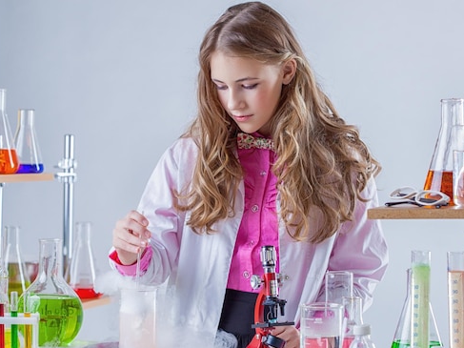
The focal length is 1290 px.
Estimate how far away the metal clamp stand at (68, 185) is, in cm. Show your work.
Edges: (65, 134), (65, 277)
Actual size ≈ 35.4 cm
Size in pixels = 277 - 134 = 143 px
Distance from the camera = focal length · actual size / size in pixels = 1290 · 35.4 / 143 = 319.3 cm
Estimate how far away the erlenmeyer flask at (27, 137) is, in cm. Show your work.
Edges: (24, 108), (31, 173)
Actual size ≈ 14.9 cm
Size in pixels = √((31 - 24)² + (173 - 108)²) = 65 px
Distance from the camera = focal length · actual size / size in pixels = 1290 · 14.9 / 65 = 295.7 cm
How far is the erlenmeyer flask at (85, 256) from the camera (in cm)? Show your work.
Edges: (77, 223), (88, 300)
Actual size ≈ 18.5 cm
Size in pixels = √((88 - 77)² + (300 - 223)²) = 78 px
Distance from the camera = focal length · actual size / size in pixels = 1290 · 18.5 / 78 = 306.0 cm
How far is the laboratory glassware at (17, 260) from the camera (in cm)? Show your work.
Edges: (9, 226), (20, 295)
Actual size ≈ 14.6 cm
Size in pixels = √((20 - 9)² + (295 - 226)²) = 70 px
Distance from the camera = focal length · actual size / size in pixels = 1290 · 14.6 / 70 = 269.1 cm
